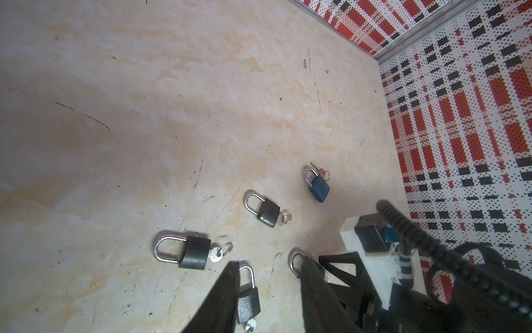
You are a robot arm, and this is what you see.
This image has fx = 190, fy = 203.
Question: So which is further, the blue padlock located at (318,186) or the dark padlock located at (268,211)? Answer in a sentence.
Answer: The blue padlock sits farther back.

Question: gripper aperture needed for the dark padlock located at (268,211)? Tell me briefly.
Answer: Maybe 2.9 centimetres.

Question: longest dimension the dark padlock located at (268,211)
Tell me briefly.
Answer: 5.6 centimetres, roughly.

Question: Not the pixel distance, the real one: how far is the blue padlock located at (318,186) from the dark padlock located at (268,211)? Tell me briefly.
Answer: Roughly 11.8 centimetres.

